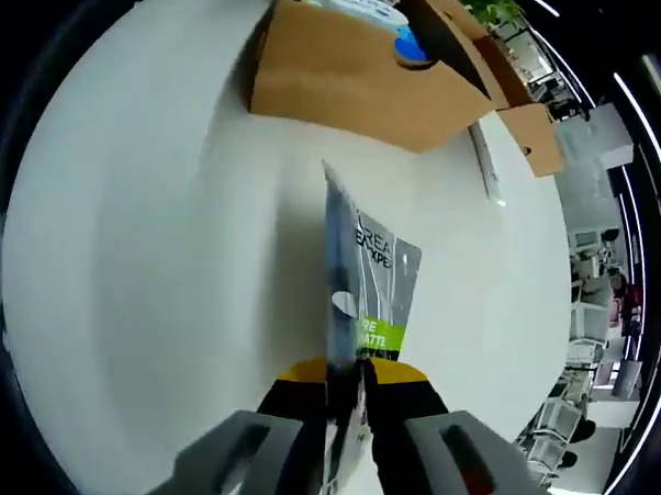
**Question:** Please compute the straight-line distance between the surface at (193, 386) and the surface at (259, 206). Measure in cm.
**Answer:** 11.9 cm

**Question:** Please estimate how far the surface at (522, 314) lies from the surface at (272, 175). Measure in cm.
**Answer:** 35.7 cm

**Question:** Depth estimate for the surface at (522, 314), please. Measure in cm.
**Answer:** 23.8 cm

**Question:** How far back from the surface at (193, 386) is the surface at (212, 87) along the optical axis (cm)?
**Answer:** 3.0 cm

